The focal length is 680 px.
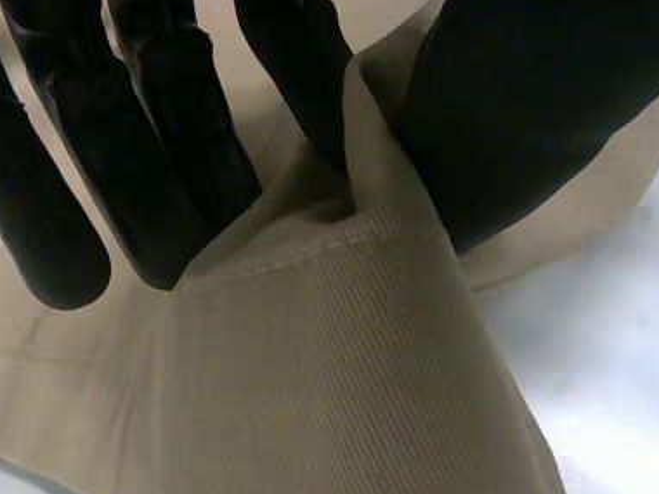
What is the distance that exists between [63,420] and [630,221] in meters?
0.199

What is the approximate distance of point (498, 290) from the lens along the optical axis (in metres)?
0.218

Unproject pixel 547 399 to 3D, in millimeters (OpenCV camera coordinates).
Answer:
(60, 43, 195)

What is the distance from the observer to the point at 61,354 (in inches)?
9.55

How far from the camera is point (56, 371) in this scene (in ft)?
0.781

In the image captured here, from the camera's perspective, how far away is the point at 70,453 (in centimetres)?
21.5

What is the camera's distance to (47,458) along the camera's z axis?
0.711ft

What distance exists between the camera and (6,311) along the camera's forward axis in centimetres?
26.3

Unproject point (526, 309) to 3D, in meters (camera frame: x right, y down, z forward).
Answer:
(0.059, 0.019, 0.212)

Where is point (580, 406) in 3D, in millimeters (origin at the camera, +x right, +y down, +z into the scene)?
(69, 44, 193)

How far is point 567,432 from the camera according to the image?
19.0 centimetres

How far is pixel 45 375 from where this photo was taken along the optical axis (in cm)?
23.8

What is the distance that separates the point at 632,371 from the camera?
197 mm
